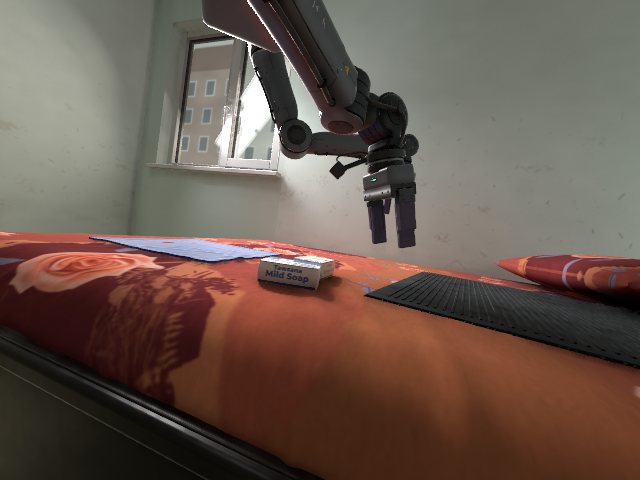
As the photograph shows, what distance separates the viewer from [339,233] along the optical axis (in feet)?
4.748

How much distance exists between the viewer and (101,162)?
1723 millimetres

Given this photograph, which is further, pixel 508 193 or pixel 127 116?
pixel 127 116

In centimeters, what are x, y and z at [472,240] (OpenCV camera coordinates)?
(75.3, 0.2, 123.7)

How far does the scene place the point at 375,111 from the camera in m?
0.396

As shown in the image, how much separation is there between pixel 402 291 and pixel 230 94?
6.275ft

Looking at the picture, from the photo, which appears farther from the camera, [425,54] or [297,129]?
[425,54]

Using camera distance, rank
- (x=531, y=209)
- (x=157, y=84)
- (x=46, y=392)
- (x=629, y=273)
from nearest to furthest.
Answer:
1. (x=46, y=392)
2. (x=629, y=273)
3. (x=531, y=209)
4. (x=157, y=84)

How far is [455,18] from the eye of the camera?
1.278 metres

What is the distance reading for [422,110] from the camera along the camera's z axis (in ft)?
4.328

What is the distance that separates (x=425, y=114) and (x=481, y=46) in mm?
394

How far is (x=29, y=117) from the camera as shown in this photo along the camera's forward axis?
4.517 feet

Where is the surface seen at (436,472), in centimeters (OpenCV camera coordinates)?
(6.9, 13.8, 14.8)

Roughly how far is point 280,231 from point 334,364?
1399mm

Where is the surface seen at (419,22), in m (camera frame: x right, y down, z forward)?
(0.529, -1.156, 1.331)

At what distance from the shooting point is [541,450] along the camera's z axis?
148 mm

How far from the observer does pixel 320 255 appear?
0.976m

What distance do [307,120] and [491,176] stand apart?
41.17 inches

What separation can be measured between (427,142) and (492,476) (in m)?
1.411

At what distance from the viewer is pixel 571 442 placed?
5.89 inches

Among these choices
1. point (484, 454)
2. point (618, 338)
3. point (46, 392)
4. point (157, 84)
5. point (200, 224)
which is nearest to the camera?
point (484, 454)

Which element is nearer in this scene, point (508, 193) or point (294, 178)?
point (508, 193)

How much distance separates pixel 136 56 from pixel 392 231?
7.286 ft
